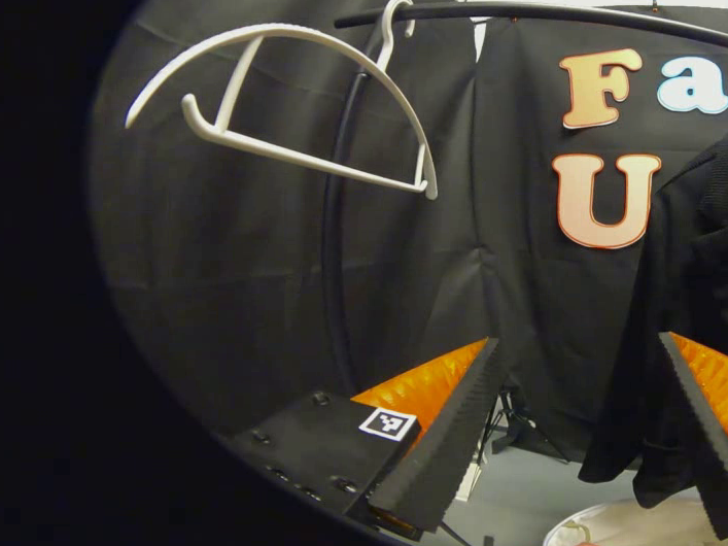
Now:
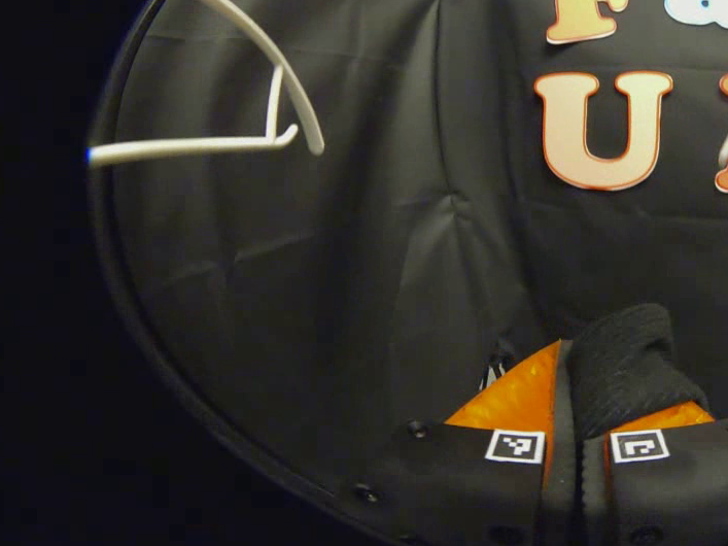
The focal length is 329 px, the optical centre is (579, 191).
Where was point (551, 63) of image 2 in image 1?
[566, 144]
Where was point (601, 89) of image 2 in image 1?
[605, 168]
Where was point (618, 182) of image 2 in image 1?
[616, 243]
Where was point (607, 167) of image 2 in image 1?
[607, 230]
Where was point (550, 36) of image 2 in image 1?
[566, 122]
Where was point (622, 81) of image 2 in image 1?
[621, 162]
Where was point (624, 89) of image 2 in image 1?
[623, 168]
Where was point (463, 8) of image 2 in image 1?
[495, 89]
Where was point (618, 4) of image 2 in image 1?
[620, 94]
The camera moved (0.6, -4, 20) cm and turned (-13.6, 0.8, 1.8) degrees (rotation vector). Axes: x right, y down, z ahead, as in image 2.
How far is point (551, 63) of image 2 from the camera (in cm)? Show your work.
Same point in image 1: (566, 144)
Lens distortion: too large to triangulate
Depth by eye: about 82.2 cm
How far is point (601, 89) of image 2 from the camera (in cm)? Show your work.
Same point in image 1: (605, 168)
Lens distortion: too large to triangulate
Depth by eye: about 78.9 cm
